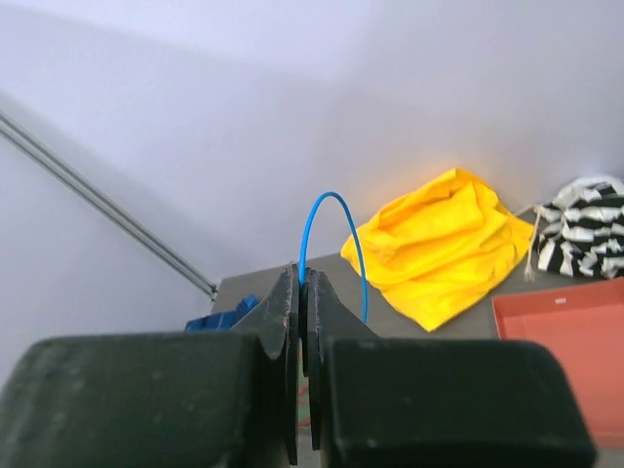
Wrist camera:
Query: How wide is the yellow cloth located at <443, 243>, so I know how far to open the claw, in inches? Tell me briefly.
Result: Roughly 10.9 inches.
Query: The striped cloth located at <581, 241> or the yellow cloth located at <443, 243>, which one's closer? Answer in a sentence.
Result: That would be the striped cloth.
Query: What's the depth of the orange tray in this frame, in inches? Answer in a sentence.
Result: The orange tray sits about 22.4 inches away.
